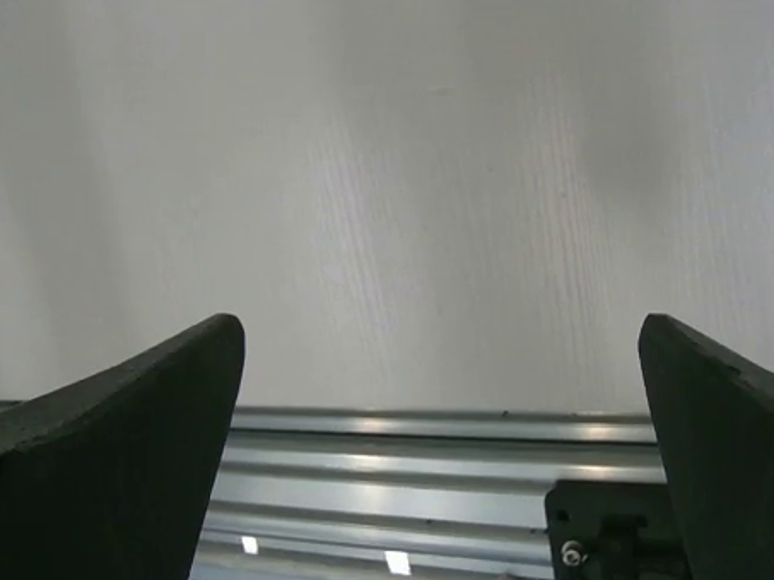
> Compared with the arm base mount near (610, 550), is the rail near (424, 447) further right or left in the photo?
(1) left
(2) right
1
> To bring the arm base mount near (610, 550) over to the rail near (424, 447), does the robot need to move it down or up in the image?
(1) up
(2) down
1
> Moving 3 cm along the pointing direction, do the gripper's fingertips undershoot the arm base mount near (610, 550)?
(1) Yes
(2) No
2
